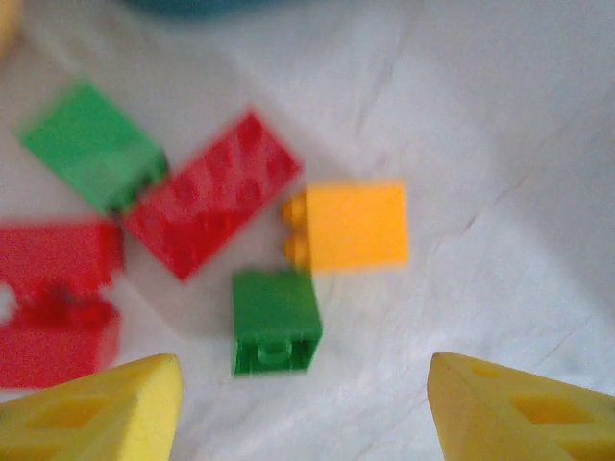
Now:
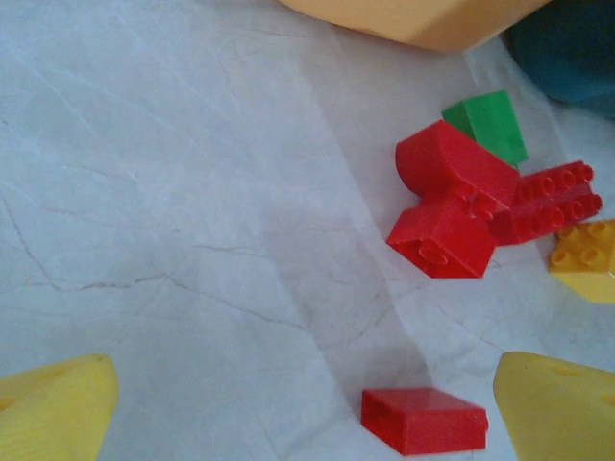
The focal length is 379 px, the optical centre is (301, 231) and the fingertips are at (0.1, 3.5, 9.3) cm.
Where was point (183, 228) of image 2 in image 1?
out of view
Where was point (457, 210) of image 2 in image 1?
[10, 332]
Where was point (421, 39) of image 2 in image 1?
out of view
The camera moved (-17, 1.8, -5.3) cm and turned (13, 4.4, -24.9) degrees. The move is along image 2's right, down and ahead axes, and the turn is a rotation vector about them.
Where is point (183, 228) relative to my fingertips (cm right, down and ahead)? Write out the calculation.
Same point in image 1: out of view, so can't triangulate
Depth by eye ≈ 14.5 cm
Right of the camera = (x - centre x) · depth / focal length = (183 - 301) · 14.5 / 379 = -4.5 cm
Down from the camera = (y - centre y) · depth / focal length = (228 - 231) · 14.5 / 379 = -0.1 cm
Offset = (right, down, depth) - fingertips = (-4.5, -0.1, 14.5) - (0.1, 3.5, 9.3) = (-4.6, -3.6, 5.2) cm
Between the fingers? no
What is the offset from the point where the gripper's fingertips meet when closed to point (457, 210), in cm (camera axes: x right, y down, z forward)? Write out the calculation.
Same point in image 1: (10, 332)
Lens distortion: small
Without the rotation = (10, 332) rotated by (-13, -4.4, 24.9) degrees = (-93, 278)
Shift in x = -93 - 457 = -550 px
Pixels from centre = -93 - 301 = -394 px
Depth = (focal length · move right - pixels from centre · move ahead) / shift = (379 · (-17) - (-394) · (-5.3)) / (-550) = (-6443 - 2088.2) / (-550) = -8531.2 / (-550) = 15.5 cm
Right of the camera = (x - centre x) · depth / focal length = (457 - 301) · 15.5 / 379 = 6.4 cm
Down from the camera = (y - centre y) · depth / focal length = (210 - 231) · 15.5 / 379 = -0.9 cm
Offset = (right, down, depth) - fingertips = (6.4, -0.9, 15.5) - (0.1, 3.5, 9.3) = (6.3, -4.4, 6.2) cm
Between the fingers? no
